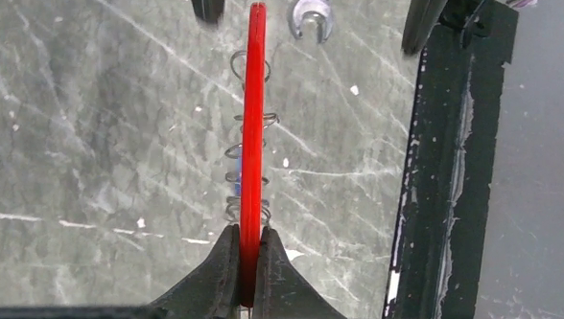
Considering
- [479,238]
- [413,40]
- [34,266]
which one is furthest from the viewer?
[479,238]

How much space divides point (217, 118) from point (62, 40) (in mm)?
139

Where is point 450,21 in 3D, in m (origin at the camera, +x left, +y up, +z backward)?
(-0.185, 0.152, -0.469)

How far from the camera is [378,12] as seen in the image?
445mm

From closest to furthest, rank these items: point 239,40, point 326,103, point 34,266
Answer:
point 34,266 < point 239,40 < point 326,103

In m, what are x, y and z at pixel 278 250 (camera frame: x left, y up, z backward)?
(0.001, -0.025, -0.114)

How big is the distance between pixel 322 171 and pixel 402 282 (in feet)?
0.490

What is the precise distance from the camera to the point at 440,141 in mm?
462

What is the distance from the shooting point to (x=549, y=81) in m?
0.527

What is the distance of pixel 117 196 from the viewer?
341 millimetres

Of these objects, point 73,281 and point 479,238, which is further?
point 479,238

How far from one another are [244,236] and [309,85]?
1.010 ft

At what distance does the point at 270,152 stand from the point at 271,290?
1.014ft

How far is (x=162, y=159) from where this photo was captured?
35.7cm

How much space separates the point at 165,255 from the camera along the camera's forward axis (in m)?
0.352

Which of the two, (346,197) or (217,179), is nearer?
(217,179)

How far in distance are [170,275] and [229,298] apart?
293 millimetres

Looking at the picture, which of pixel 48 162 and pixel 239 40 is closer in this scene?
pixel 48 162

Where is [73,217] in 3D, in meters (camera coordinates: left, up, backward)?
(0.169, -0.048, -0.328)

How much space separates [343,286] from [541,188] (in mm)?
291

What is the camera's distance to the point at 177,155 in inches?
14.23

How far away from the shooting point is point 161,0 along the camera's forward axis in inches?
14.40

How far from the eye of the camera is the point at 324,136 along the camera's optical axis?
414 millimetres
